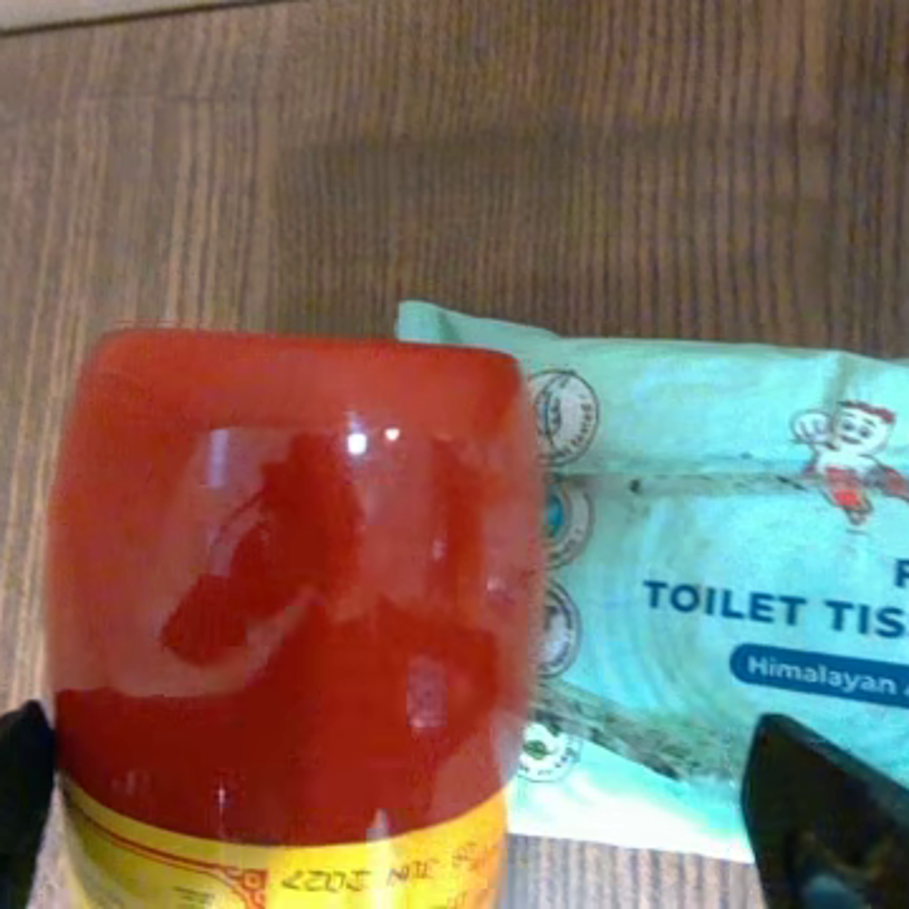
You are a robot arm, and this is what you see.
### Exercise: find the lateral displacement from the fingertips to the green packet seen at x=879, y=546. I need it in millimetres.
right: 69 millimetres

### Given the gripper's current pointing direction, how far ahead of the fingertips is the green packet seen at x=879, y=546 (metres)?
approximately 0.03 metres

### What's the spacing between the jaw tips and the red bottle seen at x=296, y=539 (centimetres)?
approximately 3 centimetres

